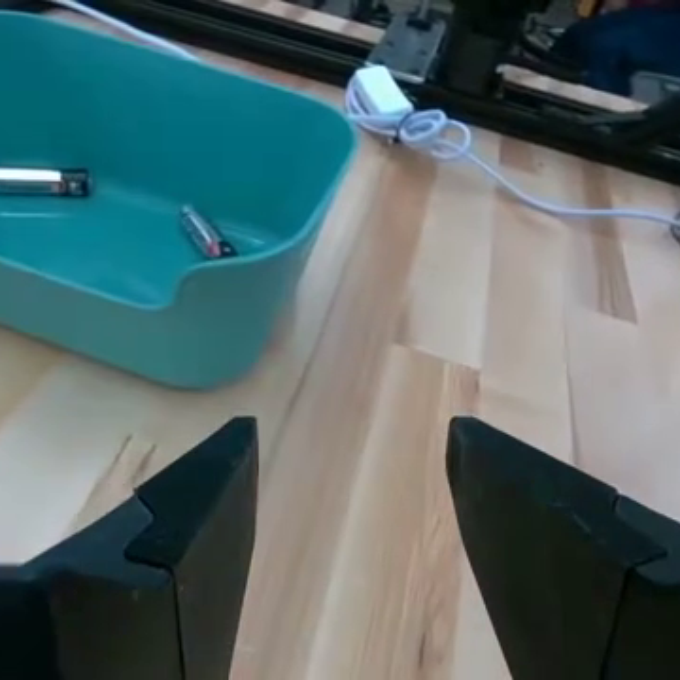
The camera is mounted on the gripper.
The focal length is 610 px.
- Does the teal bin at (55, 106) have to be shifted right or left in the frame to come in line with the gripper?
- right
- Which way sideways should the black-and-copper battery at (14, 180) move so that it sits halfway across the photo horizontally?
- right
